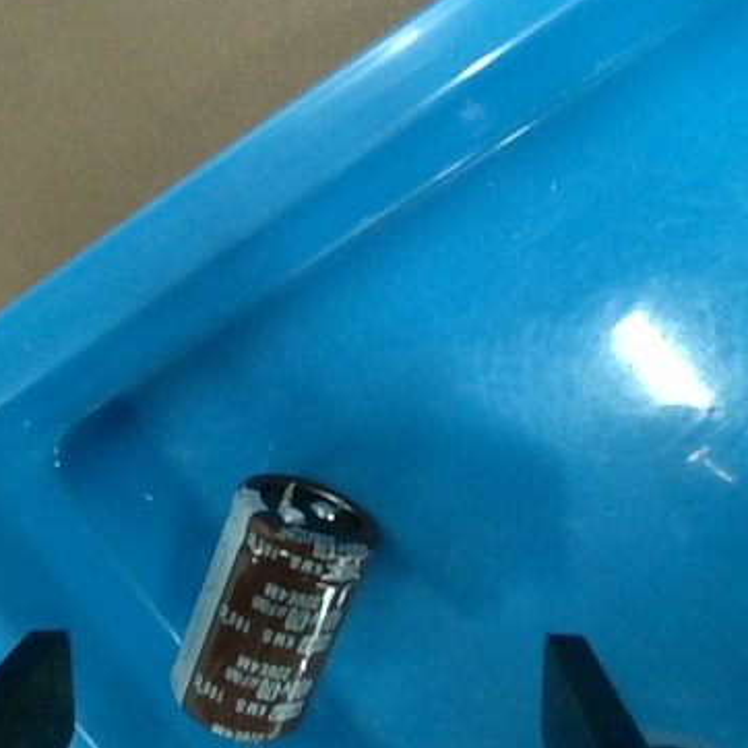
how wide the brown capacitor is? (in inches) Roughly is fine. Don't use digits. One inch.
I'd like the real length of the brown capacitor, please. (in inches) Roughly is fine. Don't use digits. Two inches.
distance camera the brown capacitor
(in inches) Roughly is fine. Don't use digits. Six inches.
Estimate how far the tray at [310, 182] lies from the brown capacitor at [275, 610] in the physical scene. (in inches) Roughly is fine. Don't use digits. Three inches.
